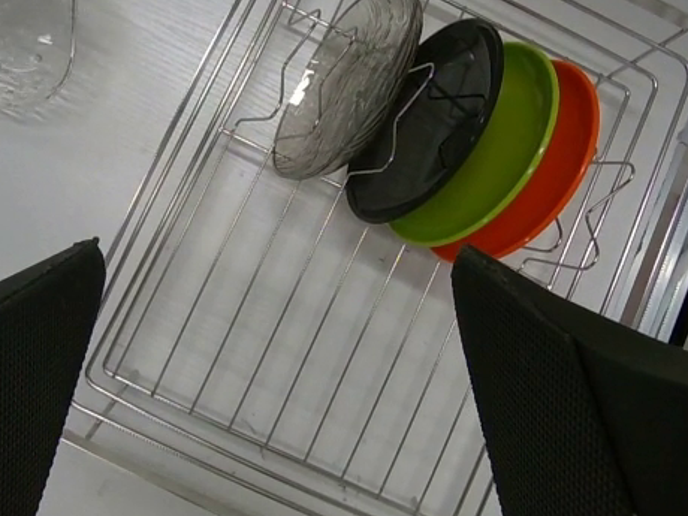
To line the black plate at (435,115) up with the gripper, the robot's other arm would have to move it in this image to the left.
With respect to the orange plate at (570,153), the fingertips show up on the left side of the frame.
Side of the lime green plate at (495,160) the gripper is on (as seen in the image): left
